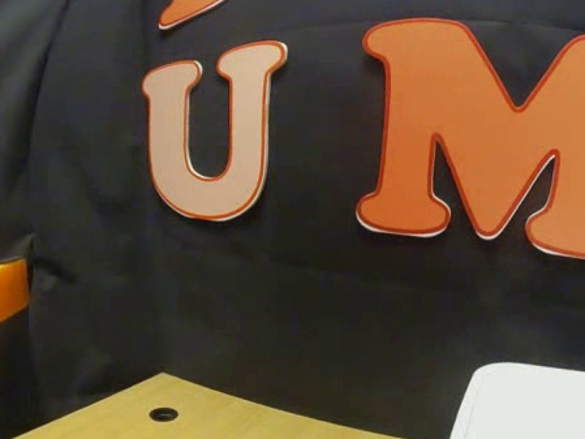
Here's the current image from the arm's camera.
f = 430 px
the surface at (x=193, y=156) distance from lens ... 60.5 cm
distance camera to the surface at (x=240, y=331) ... 63.3 cm
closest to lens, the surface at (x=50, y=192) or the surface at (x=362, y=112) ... the surface at (x=362, y=112)
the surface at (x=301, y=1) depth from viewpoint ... 48.1 cm
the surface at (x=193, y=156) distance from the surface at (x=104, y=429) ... 48.9 cm
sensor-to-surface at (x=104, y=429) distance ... 53.8 cm
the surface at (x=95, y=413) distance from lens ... 58.6 cm
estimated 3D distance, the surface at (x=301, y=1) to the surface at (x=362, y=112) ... 20.4 cm
